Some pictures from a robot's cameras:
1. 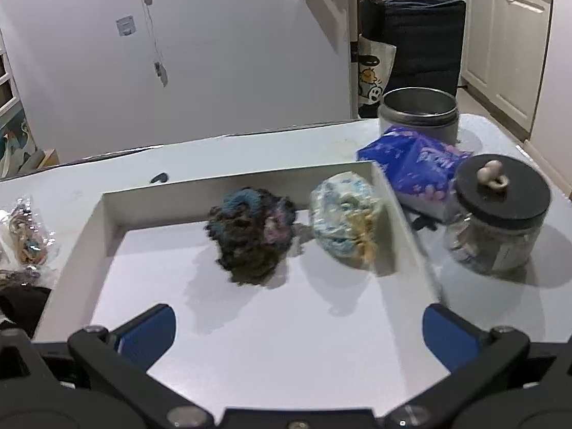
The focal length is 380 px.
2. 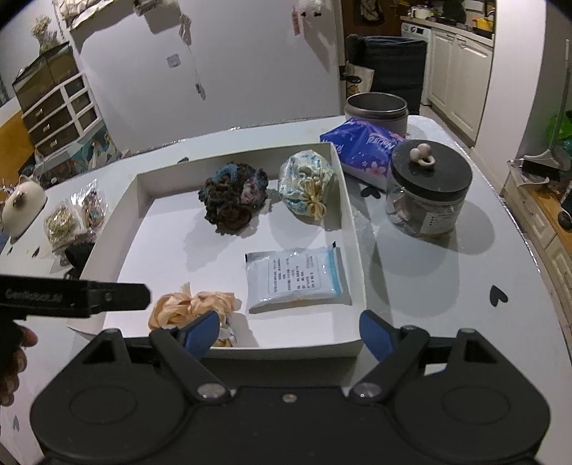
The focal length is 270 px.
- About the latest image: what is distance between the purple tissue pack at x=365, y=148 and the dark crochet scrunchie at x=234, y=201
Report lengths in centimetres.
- 18.3 cm
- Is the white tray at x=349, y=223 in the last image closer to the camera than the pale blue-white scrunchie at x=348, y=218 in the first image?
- yes
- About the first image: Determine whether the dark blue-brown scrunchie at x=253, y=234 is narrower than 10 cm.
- yes
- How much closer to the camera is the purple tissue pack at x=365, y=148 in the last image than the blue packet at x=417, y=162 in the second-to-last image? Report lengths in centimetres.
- 6.8 cm
